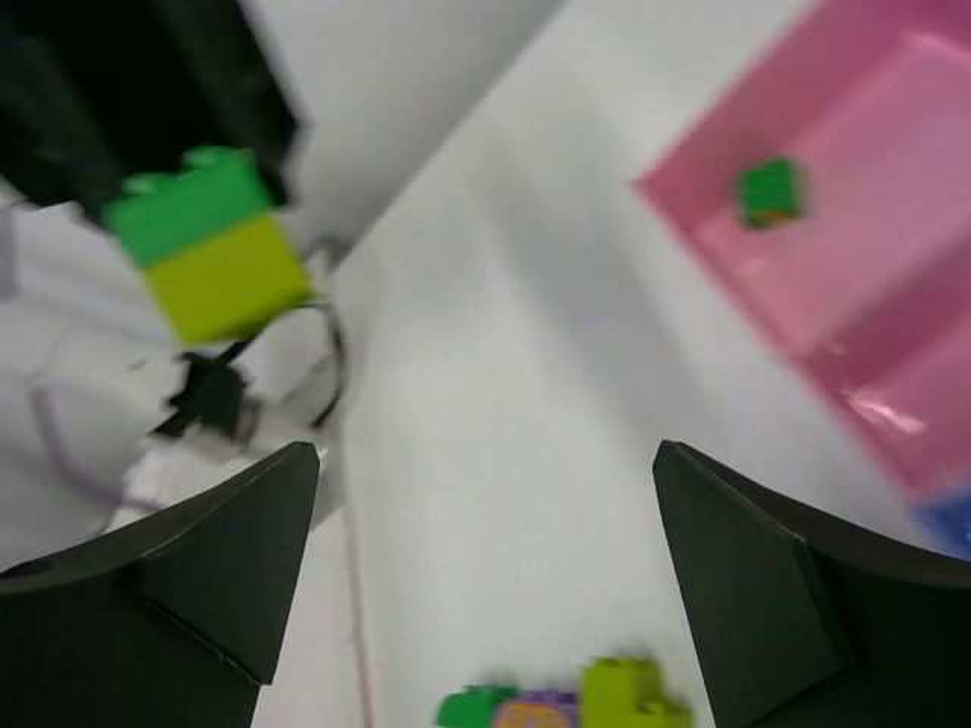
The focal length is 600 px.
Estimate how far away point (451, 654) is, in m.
0.413
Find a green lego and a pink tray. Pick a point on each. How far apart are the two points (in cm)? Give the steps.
Green lego: at (773, 188), depth ≈ 33.8 cm
Pink tray: at (880, 137), depth ≈ 32.2 cm
Gap in the image plane ≈ 5.7 cm
Depth gap = 33.8 - 32.2 = 1.6 cm
Distance = sqrt(gap in the image plane^2 + depth gap^2) = sqrt(5.7^2 + 1.6^2) = 5.9 cm
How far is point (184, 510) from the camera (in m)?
0.099
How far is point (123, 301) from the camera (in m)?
0.845
